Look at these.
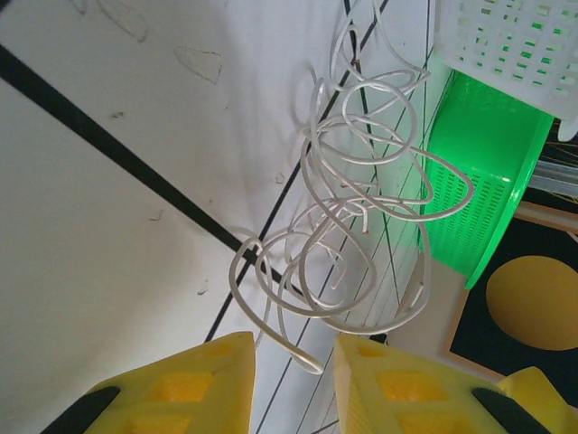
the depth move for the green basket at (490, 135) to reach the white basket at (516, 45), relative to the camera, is closer
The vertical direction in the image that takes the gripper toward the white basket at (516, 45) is up.
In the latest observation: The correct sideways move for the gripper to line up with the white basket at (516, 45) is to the right.
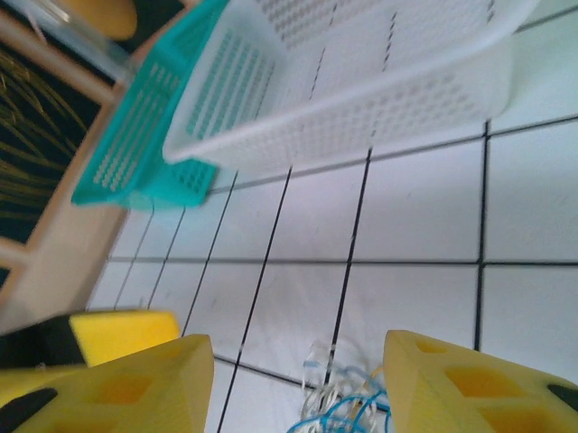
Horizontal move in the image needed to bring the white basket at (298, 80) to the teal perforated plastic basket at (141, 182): left.
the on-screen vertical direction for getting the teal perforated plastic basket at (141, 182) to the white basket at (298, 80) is up
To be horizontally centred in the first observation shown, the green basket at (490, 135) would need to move left.
